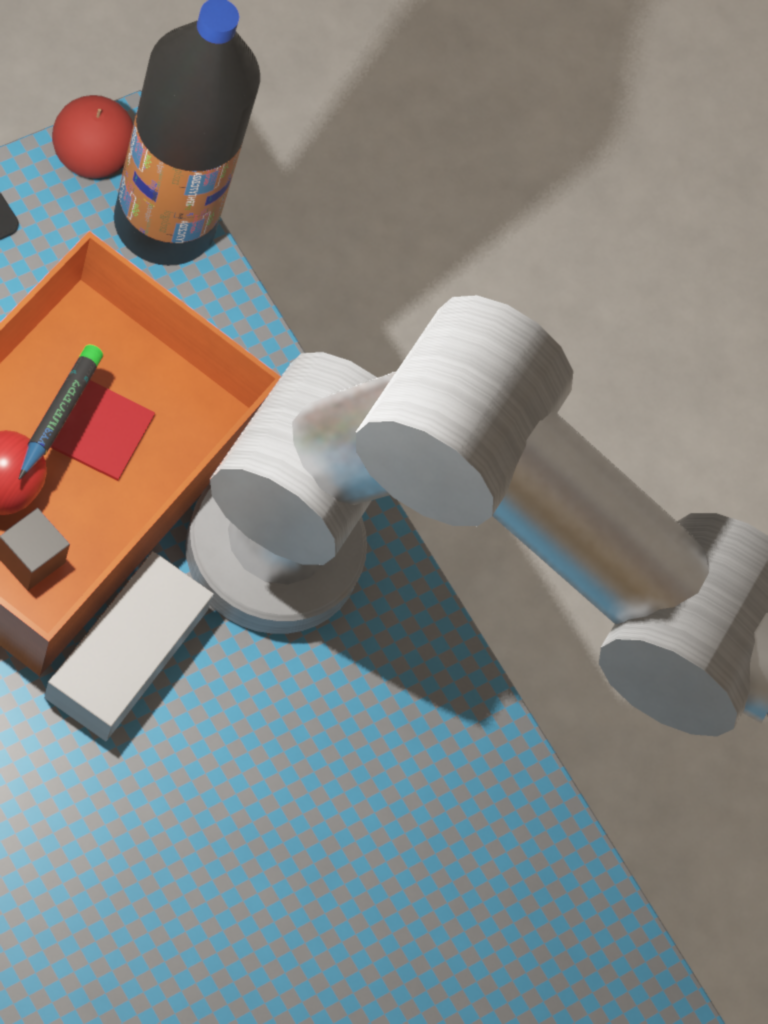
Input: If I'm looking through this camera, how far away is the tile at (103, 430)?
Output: Maybe 2.34m.
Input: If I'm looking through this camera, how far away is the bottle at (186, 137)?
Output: Maybe 2.24m.
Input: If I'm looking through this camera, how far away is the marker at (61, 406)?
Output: Maybe 2.27m.
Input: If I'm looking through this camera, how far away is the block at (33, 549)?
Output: Maybe 2.25m.
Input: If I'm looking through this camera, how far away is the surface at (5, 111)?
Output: Maybe 3.15m.
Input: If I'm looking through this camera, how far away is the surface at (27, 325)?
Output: Maybe 2.35m.
